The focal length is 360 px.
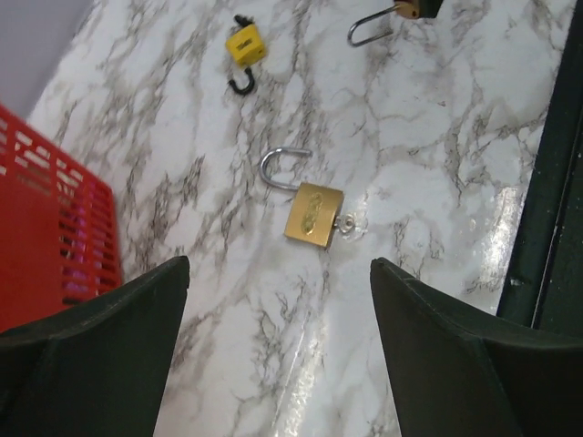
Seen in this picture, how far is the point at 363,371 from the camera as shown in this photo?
0.358 metres

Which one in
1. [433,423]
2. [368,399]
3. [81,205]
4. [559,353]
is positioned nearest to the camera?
[559,353]

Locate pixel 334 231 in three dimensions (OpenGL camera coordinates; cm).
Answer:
(4.6, -1.0, -40.3)

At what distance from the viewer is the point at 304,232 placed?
39.4 cm

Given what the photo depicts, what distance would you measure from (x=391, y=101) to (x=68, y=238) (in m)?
0.392

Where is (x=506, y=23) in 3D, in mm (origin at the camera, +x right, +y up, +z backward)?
(255, 240, -424)

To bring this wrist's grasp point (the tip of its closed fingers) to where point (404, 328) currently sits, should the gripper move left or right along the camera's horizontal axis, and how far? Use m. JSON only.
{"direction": "right", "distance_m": 0.039}

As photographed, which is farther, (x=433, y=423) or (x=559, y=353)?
(x=433, y=423)

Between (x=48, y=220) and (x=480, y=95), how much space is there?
0.479m

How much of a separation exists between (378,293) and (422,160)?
30.2 centimetres

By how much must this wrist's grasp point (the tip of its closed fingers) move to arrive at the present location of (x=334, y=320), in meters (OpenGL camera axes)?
(0.049, -0.085, -0.228)

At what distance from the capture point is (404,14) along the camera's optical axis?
0.310m

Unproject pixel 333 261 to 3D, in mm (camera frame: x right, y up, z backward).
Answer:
(44, -43, -394)

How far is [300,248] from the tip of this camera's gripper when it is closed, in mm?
258

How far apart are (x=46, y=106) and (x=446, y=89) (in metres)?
0.592

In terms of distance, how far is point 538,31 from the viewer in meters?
0.412

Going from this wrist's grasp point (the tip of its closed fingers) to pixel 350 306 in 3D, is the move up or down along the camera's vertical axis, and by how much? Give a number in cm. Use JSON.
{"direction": "down", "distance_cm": 7.0}

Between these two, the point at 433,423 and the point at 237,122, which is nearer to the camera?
the point at 433,423

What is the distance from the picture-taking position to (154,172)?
18.87 inches

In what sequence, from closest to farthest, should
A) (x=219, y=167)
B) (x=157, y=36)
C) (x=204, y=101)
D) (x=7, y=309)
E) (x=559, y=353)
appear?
(x=559, y=353)
(x=7, y=309)
(x=219, y=167)
(x=204, y=101)
(x=157, y=36)

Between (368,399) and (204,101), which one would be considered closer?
(368,399)

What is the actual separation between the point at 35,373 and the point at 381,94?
0.443 m

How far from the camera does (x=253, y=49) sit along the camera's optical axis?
1.534 feet

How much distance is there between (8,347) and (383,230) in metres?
0.362

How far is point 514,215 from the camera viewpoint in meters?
0.366

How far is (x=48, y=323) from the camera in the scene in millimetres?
83

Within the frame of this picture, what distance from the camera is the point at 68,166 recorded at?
0.398 m
